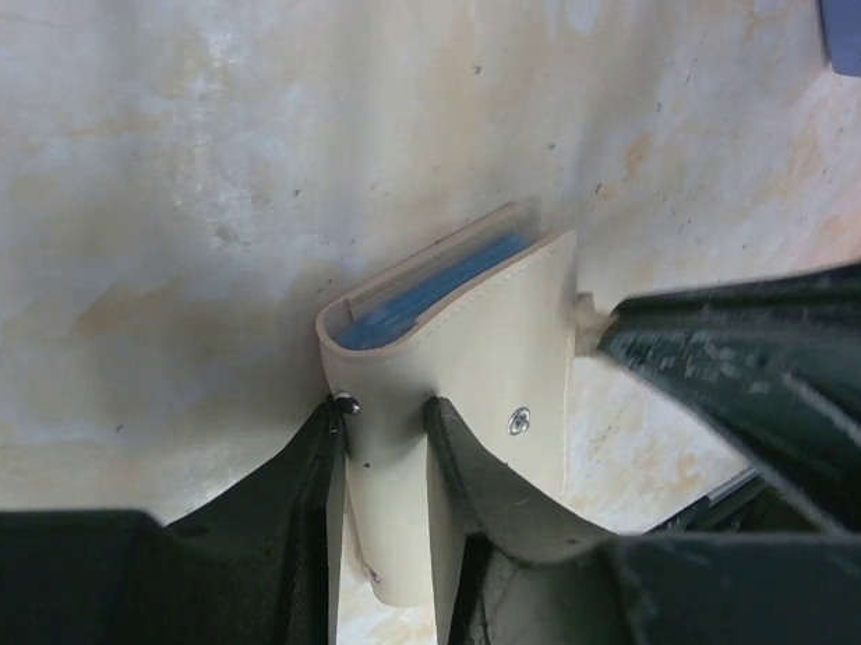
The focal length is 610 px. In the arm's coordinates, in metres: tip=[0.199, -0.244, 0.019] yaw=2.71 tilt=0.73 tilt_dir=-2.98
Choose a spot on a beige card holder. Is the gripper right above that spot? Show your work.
Beige card holder: pixel (483, 355)
Going straight down, the gripper lands at: (383, 413)
Gap right in the picture ≈ 0.024 m
Gap up in the picture ≈ 0.013 m
Picture right, in the arm's axes = (cos(yaw), sin(yaw)) = (cos(2.71), sin(2.71)) = (-0.908, 0.418)
Picture up, in the arm's axes = (-sin(yaw), cos(yaw)) = (-0.418, -0.908)
Move = gap right * picture right + gap up * picture up = 0.024 * (-0.908, 0.418) + 0.013 * (-0.418, -0.908) = (-0.027, -0.002) m
Goal = tip + move = (0.199, -0.244) + (-0.027, -0.002) = (0.172, -0.246) m
Distance to move = sqrt((-0.027)^2 + (-0.002)^2) = 0.027 m
Lined up (within 0.02 m)? 0.027 >= 0.02, so no
